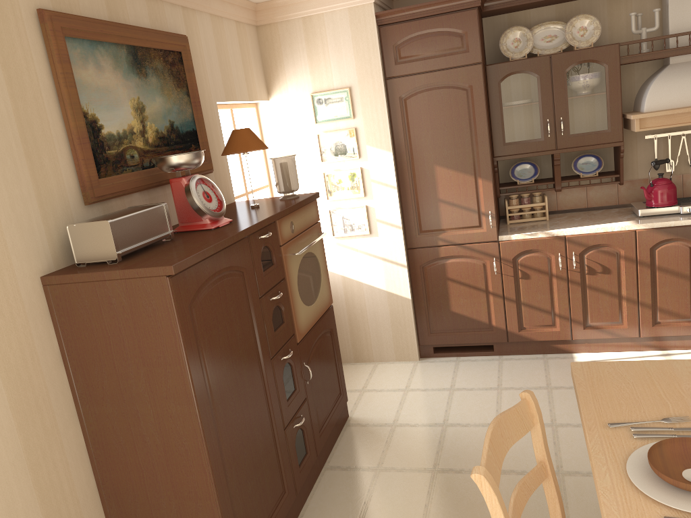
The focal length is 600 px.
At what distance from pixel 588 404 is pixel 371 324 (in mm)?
2481

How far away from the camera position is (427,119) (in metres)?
3.79

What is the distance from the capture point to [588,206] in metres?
4.23

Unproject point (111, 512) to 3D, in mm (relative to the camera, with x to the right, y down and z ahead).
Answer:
(-854, 923, 2179)

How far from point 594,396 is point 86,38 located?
219cm

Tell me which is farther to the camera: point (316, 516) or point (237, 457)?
point (316, 516)

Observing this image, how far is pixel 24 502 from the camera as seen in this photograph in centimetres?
186

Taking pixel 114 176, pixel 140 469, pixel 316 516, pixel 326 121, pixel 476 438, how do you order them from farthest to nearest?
pixel 326 121, pixel 476 438, pixel 316 516, pixel 114 176, pixel 140 469

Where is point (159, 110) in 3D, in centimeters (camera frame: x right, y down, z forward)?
(-84, -67, 270)

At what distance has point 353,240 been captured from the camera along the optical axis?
409 centimetres

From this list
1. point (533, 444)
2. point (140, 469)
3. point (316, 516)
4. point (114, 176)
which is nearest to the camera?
point (533, 444)

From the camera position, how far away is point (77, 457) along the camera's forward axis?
2091 mm

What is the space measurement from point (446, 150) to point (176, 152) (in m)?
1.76

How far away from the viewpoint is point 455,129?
3764 millimetres

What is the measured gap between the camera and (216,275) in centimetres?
216

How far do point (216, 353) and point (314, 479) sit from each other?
3.81ft

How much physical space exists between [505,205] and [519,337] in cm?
93

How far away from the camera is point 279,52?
3.89 metres

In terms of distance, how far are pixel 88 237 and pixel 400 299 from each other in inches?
96.8

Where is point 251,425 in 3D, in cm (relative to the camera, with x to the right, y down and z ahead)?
(-37, 65, 233)

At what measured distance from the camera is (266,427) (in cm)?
246

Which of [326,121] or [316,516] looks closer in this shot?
[316,516]

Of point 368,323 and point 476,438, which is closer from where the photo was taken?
point 476,438
